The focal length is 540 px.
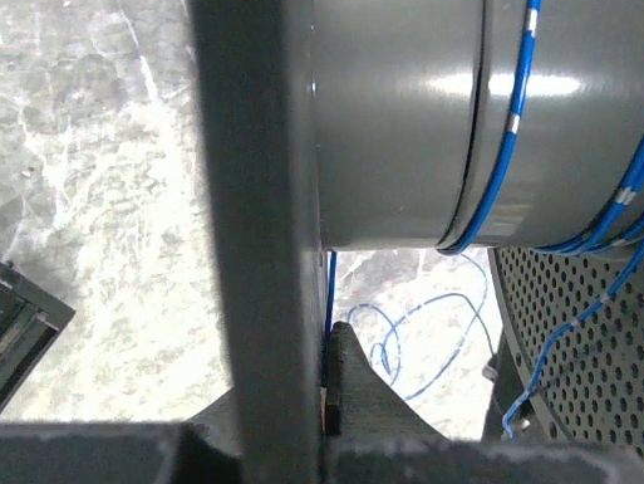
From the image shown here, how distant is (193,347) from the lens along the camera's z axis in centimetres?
42.3

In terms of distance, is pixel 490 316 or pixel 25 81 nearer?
pixel 25 81

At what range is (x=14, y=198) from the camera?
36.6cm

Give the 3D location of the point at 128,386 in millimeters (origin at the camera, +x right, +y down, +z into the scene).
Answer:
(-141, 106, 397)

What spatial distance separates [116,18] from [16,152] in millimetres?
121

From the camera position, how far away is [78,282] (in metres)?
0.383

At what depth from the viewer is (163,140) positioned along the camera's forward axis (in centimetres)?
41.9

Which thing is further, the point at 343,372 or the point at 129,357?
the point at 129,357

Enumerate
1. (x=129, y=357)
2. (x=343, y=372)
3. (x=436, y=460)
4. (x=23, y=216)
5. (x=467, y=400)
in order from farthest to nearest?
(x=467, y=400)
(x=129, y=357)
(x=23, y=216)
(x=343, y=372)
(x=436, y=460)

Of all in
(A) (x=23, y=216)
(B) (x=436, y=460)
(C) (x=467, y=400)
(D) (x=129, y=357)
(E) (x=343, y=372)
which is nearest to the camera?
(B) (x=436, y=460)

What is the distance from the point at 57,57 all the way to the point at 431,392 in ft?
1.438

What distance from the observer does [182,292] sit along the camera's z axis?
0.420m

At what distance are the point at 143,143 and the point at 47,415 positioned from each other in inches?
7.94

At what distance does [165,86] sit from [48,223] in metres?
0.133

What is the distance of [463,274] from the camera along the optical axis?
57.7 centimetres

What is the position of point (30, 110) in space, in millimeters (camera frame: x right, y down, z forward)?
(-194, -88, 374)

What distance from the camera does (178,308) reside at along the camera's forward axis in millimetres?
418

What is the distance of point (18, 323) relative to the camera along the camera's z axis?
1.125 ft

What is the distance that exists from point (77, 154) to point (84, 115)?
0.092ft

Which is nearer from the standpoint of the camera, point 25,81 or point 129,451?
point 129,451

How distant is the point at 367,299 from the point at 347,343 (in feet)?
1.288

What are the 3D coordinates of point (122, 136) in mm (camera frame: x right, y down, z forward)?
(-144, -76, 403)

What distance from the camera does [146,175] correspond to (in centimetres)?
41.1
